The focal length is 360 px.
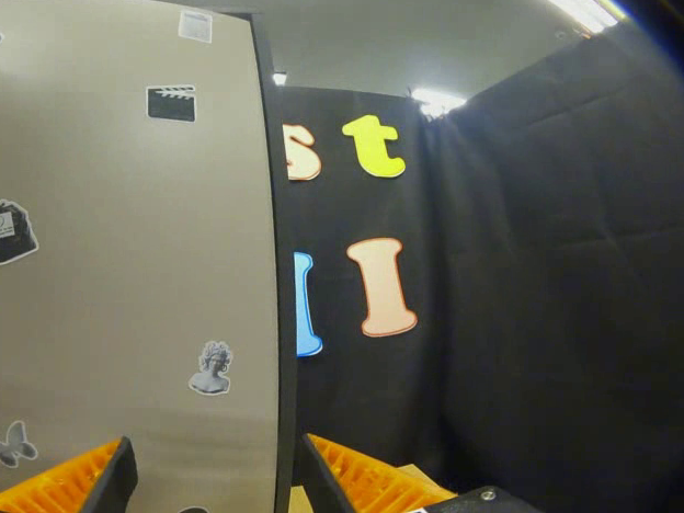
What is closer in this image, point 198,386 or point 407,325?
point 198,386

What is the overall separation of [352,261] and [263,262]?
2.531 feet

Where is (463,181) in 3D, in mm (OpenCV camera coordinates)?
(446, -294, 1177)

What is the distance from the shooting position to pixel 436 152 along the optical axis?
131.0cm

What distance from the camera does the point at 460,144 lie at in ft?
3.979

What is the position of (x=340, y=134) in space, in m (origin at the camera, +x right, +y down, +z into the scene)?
(0.023, -0.510, 1.254)

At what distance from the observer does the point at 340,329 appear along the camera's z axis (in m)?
0.976

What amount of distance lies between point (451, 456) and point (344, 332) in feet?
1.898

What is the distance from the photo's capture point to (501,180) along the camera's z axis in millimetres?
1047

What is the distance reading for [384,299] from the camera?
104.5 cm

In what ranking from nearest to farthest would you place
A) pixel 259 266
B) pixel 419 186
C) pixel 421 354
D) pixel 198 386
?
1. pixel 198 386
2. pixel 259 266
3. pixel 421 354
4. pixel 419 186

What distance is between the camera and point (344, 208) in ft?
3.689

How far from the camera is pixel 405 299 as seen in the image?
106.6 centimetres

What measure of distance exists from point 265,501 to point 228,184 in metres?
0.351

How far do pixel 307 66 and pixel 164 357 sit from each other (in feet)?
5.282

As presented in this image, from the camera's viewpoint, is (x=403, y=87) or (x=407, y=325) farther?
(x=403, y=87)

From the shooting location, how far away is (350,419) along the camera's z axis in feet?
2.944

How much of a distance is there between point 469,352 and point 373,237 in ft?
1.632

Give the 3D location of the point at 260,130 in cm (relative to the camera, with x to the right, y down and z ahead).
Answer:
(-6.9, -13.7, 31.4)

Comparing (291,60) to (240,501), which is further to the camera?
(291,60)

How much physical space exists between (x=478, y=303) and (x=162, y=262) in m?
0.979

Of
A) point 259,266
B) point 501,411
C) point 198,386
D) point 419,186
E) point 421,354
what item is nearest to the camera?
point 198,386

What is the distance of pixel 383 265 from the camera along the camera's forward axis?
3.560 feet
